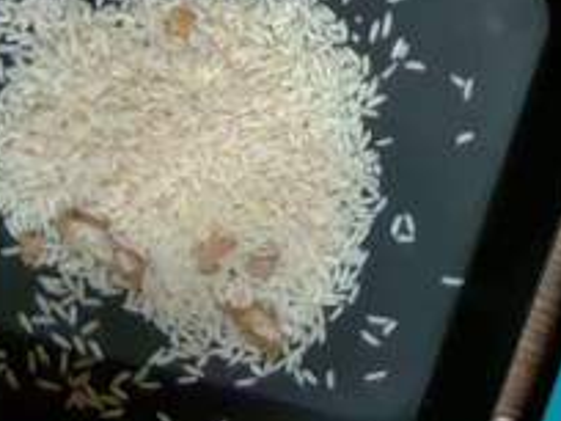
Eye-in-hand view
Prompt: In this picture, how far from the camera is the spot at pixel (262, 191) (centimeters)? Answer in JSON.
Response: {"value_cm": 26.4}

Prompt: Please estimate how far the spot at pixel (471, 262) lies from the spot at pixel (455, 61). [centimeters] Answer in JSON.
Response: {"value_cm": 6.1}

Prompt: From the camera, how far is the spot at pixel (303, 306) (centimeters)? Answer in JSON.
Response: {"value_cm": 27.1}

